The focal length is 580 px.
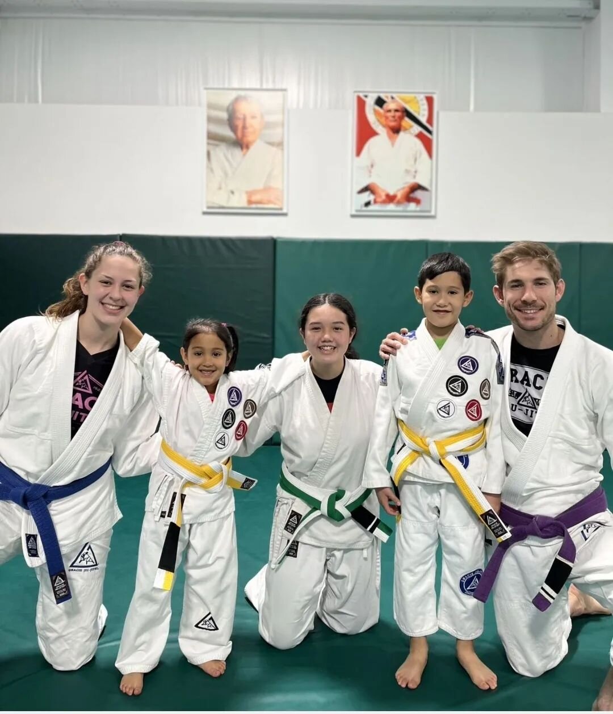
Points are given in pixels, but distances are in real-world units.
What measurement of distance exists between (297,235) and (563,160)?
9.27 ft

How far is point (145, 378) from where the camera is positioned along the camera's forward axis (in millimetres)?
2248

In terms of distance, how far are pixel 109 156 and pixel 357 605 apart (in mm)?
5154

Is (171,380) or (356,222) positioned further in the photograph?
(356,222)

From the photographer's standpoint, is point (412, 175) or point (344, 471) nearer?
point (344, 471)

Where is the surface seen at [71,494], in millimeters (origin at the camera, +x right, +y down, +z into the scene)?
(-860, 502, 2135)

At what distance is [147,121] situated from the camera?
5.86 m

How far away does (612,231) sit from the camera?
603 centimetres

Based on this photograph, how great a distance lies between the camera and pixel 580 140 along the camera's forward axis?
19.4ft

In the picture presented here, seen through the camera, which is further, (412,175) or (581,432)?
(412,175)

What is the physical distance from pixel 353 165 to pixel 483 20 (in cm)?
206

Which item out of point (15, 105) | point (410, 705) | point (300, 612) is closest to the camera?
point (410, 705)

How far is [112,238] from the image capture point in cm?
586

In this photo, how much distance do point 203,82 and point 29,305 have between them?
2.90 m

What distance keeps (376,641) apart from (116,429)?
1.34 m

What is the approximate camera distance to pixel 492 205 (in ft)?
19.7

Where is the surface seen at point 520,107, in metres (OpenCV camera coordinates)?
(2.24, -2.61, 6.11)

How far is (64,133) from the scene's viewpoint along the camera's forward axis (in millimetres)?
5875

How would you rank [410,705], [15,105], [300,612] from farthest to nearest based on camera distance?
1. [15,105]
2. [300,612]
3. [410,705]

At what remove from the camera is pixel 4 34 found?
19.8 feet

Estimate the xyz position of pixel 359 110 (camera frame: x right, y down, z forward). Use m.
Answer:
(0.54, -2.49, 5.89)

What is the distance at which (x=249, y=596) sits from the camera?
2.67 m

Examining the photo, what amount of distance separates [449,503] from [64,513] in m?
1.40
